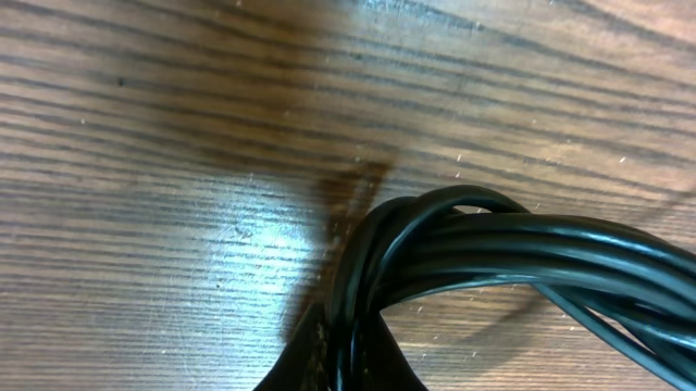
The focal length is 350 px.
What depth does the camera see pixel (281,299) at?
12.1 centimetres or so.

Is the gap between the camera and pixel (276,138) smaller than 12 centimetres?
yes

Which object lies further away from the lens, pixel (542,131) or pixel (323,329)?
Looks like pixel (542,131).

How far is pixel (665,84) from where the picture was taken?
Estimated at 10.2 centimetres.

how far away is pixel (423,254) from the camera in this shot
It's 9.2 centimetres away.

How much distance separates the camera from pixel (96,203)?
Somewhere near 9.8 centimetres.

